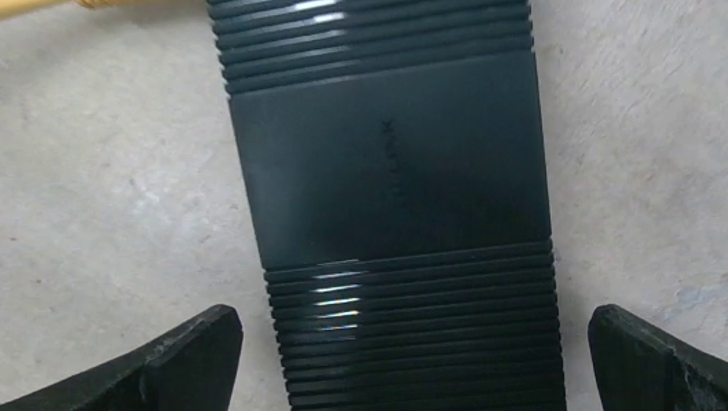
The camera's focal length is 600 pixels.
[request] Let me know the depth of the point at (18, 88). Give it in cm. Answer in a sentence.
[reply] Along the camera's viewing axis, the point at (18, 88) is 16.9 cm out.
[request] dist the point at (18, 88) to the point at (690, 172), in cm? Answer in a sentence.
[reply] Taking depth into account, the point at (18, 88) and the point at (690, 172) are 17.5 cm apart.
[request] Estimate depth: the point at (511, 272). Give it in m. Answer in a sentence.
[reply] From where the picture was taken, the point at (511, 272) is about 0.127 m away.
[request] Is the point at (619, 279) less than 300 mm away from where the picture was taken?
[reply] Yes.
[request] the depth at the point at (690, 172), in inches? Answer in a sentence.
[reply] In this image, the depth of the point at (690, 172) is roughly 5.6 in.
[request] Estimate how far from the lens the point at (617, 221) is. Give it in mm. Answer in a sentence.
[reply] The point at (617, 221) sits 147 mm from the camera.
